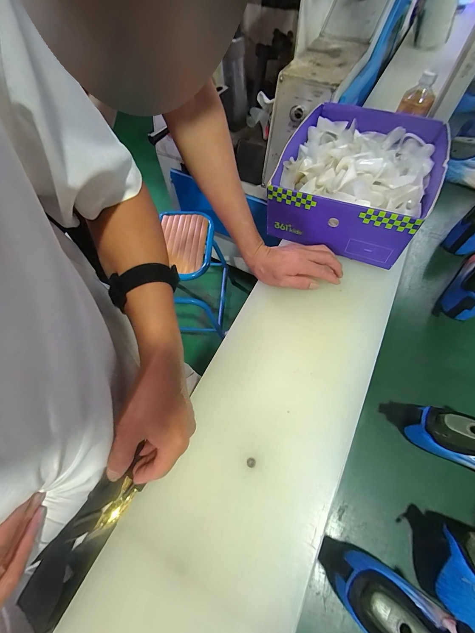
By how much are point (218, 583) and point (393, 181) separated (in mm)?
651

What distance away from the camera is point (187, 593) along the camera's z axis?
316 millimetres

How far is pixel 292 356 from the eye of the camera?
43.8 centimetres

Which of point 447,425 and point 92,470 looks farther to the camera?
point 447,425

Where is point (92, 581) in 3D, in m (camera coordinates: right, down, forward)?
(-0.170, 0.312, 0.312)

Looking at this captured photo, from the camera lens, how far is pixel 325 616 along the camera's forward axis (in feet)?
1.06

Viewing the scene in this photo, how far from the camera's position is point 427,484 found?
1.269 ft

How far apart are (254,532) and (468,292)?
1.636ft

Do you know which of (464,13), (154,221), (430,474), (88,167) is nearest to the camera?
(88,167)

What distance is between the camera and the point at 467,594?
289 mm

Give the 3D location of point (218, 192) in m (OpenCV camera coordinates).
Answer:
(-0.032, -0.213, 0.453)

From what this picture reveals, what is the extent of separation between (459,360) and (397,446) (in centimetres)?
19.4

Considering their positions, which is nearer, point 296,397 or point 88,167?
point 88,167

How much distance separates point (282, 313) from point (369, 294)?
0.513 ft

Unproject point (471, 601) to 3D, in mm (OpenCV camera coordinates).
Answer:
(253, 307, 286)

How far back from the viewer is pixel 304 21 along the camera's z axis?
733mm

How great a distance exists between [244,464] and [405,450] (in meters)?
0.25

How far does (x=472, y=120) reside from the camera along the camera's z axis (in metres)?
0.67

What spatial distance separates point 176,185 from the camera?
40.83 inches

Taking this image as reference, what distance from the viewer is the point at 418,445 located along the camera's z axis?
400 millimetres

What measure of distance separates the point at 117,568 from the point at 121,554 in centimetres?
1.3

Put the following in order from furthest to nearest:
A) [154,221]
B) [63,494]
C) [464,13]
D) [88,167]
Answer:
[464,13] → [154,221] → [63,494] → [88,167]

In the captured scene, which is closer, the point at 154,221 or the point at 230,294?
the point at 154,221
